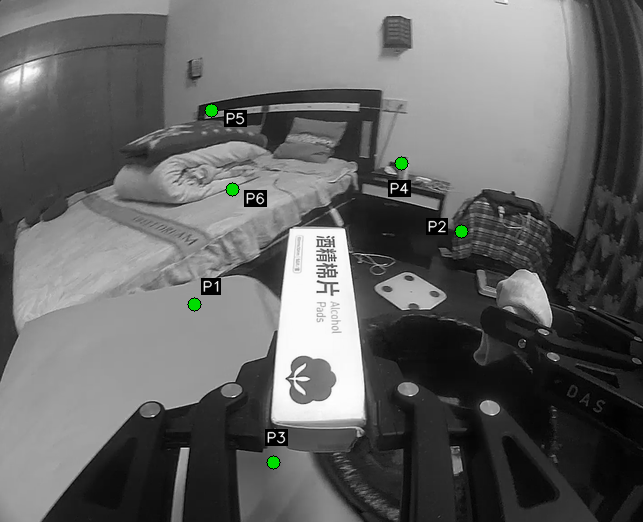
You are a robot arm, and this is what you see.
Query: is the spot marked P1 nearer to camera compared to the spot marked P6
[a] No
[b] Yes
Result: [b]
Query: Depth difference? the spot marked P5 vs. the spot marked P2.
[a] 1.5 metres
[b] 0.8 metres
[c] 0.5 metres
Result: [b]
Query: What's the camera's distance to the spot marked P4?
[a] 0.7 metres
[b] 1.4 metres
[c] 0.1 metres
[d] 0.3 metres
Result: [b]
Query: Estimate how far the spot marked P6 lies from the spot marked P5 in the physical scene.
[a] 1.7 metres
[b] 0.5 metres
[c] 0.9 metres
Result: [a]
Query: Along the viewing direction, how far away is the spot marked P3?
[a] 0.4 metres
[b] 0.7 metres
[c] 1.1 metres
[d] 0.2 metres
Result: [d]
